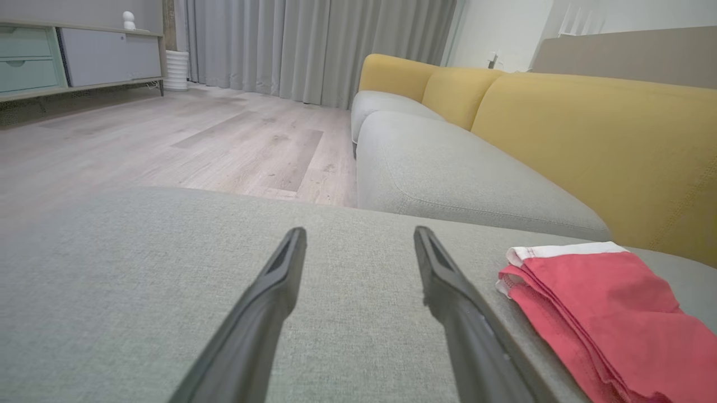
distance camera the low cabinet @ x=78, y=55
Answer: That's 5ft.
How distant is the wooden floor @ x=168, y=139 from point x=259, y=95?
Answer: Approximately 6ft.
Between point x=554, y=149 and the low cabinet @ x=78, y=55, how far is it?
Answer: 8ft or so.
Estimate the camera's range to point x=554, y=149.
Answer: I'd say 3ft.
What distance is point x=203, y=142 from the camera at?
Answer: 5ft from the camera.
If I'm looking through this camera, how far away is the wooden floor @ x=168, y=139?
Answer: About 5ft from the camera.
